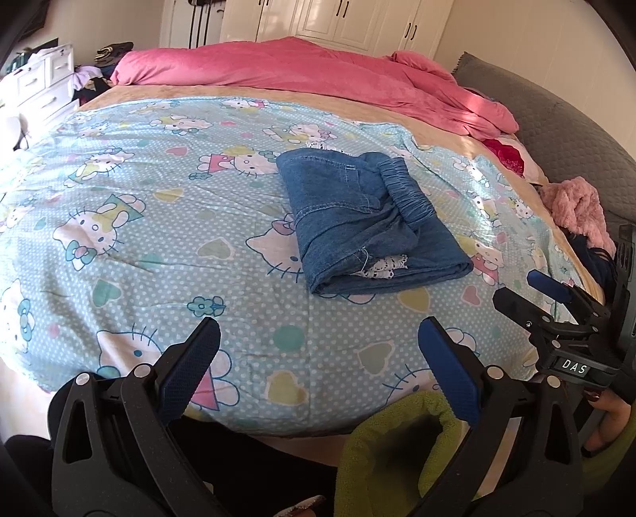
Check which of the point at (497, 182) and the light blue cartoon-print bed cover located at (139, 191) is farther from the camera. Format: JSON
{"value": "point at (497, 182)"}
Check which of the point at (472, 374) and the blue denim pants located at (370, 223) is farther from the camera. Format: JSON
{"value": "blue denim pants located at (370, 223)"}
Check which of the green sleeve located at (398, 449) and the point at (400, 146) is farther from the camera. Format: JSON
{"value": "point at (400, 146)"}
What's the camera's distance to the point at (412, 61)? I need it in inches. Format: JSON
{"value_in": 34}
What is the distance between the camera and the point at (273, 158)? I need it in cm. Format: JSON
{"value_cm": 33}
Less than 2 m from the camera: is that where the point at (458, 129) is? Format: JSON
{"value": true}
